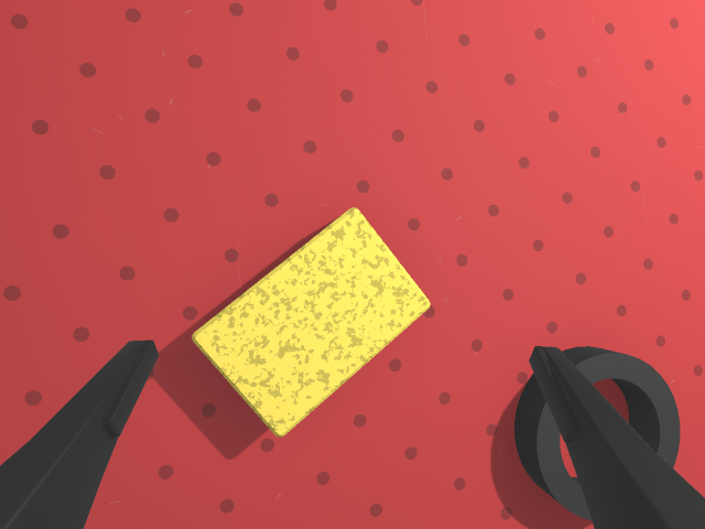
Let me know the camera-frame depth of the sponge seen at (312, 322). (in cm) 22.3
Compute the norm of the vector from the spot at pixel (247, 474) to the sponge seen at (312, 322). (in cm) 10.4
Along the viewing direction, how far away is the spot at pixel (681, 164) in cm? 30.9
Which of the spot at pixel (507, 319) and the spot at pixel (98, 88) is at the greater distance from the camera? spot at pixel (507, 319)
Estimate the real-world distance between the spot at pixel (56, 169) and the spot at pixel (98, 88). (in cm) 5.1
